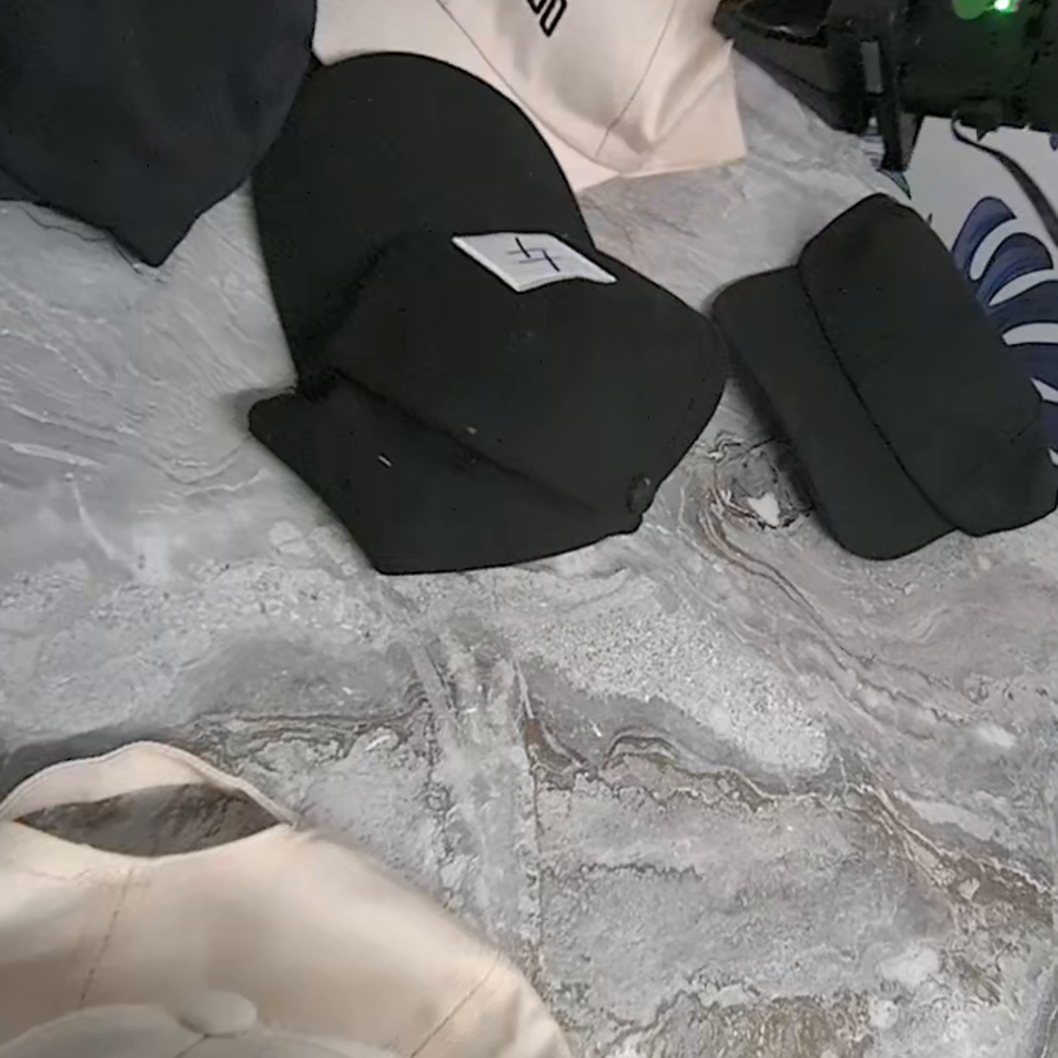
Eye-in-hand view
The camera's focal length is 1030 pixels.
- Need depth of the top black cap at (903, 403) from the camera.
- about 58.0cm
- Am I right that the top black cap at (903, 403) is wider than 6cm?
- yes
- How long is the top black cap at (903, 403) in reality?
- about 18.7cm
